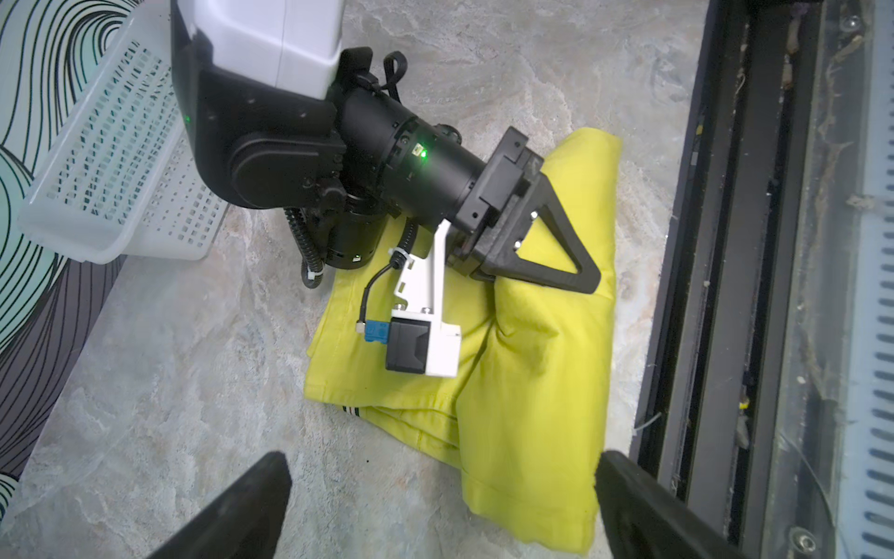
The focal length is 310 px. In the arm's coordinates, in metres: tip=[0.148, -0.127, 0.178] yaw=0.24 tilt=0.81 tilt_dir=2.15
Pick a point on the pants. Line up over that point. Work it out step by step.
Pants: at (532, 411)
Spot straight below the gripper: (503, 419)
Offset right in the image: about 0.020 m
Offset up in the image: about 0.005 m
Image right, in the arm's axes = (cos(yaw), sin(yaw)) = (cos(0.24), sin(0.24)) = (0.971, 0.238)
Image up, in the arm's axes = (-sin(yaw), cos(yaw)) = (-0.238, 0.971)
Move = offset right * image right + offset up * image up = 0.020 * (0.971, 0.238) + 0.005 * (-0.238, 0.971) = (0.018, 0.010) m
Goal = tip + move = (0.148, -0.127) + (0.018, 0.010) = (0.166, -0.117) m
Length of the move = sqrt(0.018^2 + 0.010^2) = 0.021 m
Lined up to begin with (within 0.02 m)? 0.021 >= 0.02, so no
